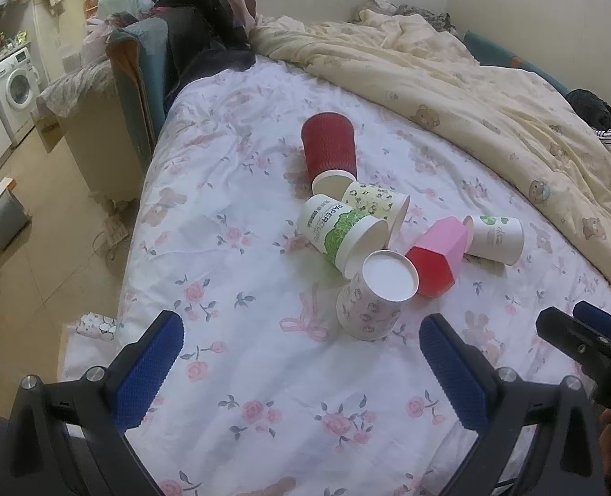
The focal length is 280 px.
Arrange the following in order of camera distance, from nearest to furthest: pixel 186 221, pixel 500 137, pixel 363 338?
pixel 363 338 < pixel 186 221 < pixel 500 137

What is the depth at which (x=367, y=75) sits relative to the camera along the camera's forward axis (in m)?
0.568

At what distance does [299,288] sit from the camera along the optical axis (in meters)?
0.292

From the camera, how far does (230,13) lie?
2.619 feet

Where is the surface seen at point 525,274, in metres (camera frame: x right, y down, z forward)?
(0.335, 0.045, 0.326)

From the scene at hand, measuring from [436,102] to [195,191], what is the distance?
517mm

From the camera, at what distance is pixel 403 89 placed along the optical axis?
530 mm

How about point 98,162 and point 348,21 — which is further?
point 348,21

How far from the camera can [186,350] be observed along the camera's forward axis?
22.7 centimetres

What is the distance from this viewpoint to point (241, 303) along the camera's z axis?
10.61 inches

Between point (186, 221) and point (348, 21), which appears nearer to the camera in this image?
point (186, 221)

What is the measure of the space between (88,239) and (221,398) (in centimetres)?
102.4

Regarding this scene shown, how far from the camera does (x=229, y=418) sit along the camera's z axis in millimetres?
195

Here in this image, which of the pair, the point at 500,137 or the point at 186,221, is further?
the point at 500,137

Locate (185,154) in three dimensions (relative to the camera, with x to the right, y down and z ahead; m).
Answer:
(-0.187, -0.146, 0.391)

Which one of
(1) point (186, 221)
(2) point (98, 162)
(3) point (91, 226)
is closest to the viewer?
(1) point (186, 221)

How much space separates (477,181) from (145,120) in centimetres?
64.0

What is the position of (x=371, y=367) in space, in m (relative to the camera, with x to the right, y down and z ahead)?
(0.064, 0.116, 0.248)

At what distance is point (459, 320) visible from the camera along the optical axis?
0.283m

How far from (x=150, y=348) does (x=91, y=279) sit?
0.987 meters

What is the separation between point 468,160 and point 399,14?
4.234ft

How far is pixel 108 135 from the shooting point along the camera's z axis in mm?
596

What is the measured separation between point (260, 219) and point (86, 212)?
106.3 cm
